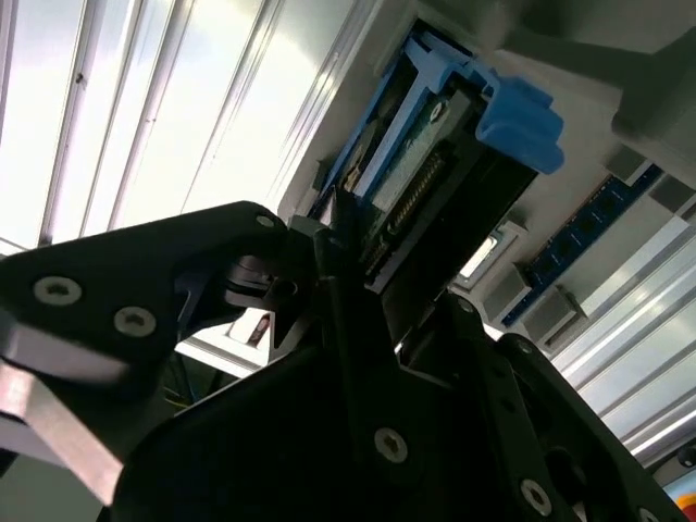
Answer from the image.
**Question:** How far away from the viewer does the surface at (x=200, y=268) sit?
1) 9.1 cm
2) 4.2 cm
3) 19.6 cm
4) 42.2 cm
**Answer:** 1) 9.1 cm

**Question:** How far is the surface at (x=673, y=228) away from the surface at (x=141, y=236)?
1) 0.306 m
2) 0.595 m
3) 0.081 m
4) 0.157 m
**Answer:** 1) 0.306 m

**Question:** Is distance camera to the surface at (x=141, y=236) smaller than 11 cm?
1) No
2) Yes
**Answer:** 2) Yes

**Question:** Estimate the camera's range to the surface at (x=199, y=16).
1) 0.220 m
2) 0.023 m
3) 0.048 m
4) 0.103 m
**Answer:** 1) 0.220 m

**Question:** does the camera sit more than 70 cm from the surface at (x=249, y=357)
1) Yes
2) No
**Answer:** 2) No

